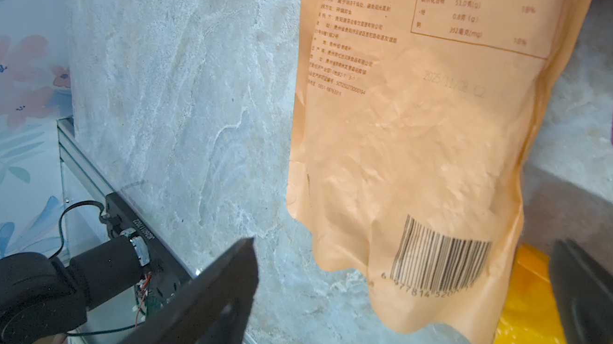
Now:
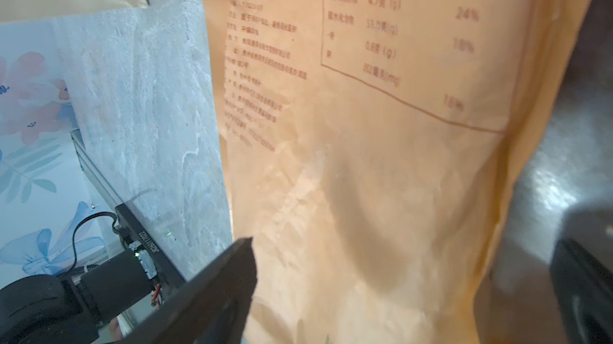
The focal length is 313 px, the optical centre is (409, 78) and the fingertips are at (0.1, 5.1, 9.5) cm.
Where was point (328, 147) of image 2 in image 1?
[413, 87]
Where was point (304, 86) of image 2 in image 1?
[394, 47]
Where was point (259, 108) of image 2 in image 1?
[349, 66]
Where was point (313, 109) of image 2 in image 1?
[401, 62]
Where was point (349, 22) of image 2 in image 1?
[440, 3]
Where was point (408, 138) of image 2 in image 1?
[486, 66]
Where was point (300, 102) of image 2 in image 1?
[389, 58]
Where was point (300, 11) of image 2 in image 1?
out of view
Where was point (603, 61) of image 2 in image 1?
[595, 35]
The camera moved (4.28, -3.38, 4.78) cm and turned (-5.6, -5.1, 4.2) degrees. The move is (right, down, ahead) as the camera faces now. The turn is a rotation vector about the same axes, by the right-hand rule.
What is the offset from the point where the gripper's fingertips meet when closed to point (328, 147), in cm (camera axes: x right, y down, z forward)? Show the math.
Match in image 1: (413, 87)
Lens distortion: small
Corrected for the turn = (413, 87) rotated by (5.6, 5.1, -4.2) degrees = (441, 55)
Parallax in x = 441 − 328 = 113 px
Pixels from centre = 441 − 409 = 32 px
Depth = (focal length × move right − pixels from centre × move ahead) / parallax = (313 × 4.28 − 32 × 4.78) / 113 = (1339.64 − 152.96) / 113 = 1186.68 / 113 = 10.5 cm
Right of the camera = (x − centre x) × depth / focal length = (328 − 409) × 10.5 / 313 = -2.7 cm
Down from the camera = (y − centre y) × depth / focal length = (147 − 78) × 10.5 / 313 = 2.3 cm
Offset = (right, down, depth) − fingertips = (-2.7, 2.3, 10.5) − (0.1, 5.1, 9.5) = (-2.8, -2.8, 1.0) cm
Would the fingertips close on that exact spot? no
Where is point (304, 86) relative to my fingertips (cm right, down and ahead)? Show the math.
Match in image 1: (394, 47)
Lens distortion: small
Corrected for the turn = (394, 47) rotated by (5.6, 5.1, -4.2) degrees = (418, 16)
Parallax in x = 418 − 304 = 114 px
Pixels from centre = 418 − 409 = 9 px
Depth = (focal length × move right − pixels from centre × move ahead) / parallax = (313 × 4.28 − 9 × 4.78) / 114 = (1339.64 − 43.02) / 114 = 1296.62 / 114 = 11.4 cm
Right of the camera = (x − centre x) × depth / focal length = (304 − 409) × 11.4 / 313 = -3.8 cm
Down from the camera = (y − centre y) × depth / focal length = (86 − 78) × 11.4 / 313 = 0.3 cm
Offset = (right, down, depth) − fingertips = (-3.8, 0.3, 11.4) − (0.1, 5.1, 9.5) = (-3.9, -4.8, 1.9) cm
Would the fingertips close on that exact spot? no
